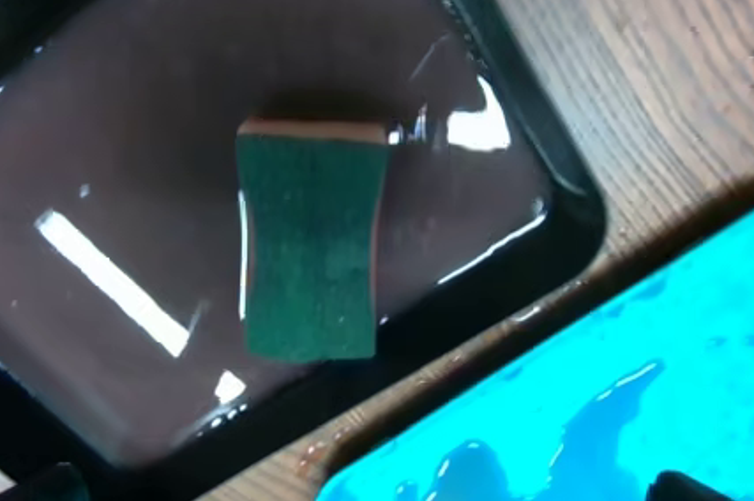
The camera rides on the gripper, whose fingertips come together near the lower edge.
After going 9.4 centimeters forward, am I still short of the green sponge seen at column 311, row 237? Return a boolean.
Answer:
true
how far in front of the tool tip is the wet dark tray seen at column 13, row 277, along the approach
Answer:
15.9 centimeters forward.
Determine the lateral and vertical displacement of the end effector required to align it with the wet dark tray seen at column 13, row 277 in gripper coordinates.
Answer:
It's 15.5 centimeters left and 3.2 centimeters down in the gripper's frame.
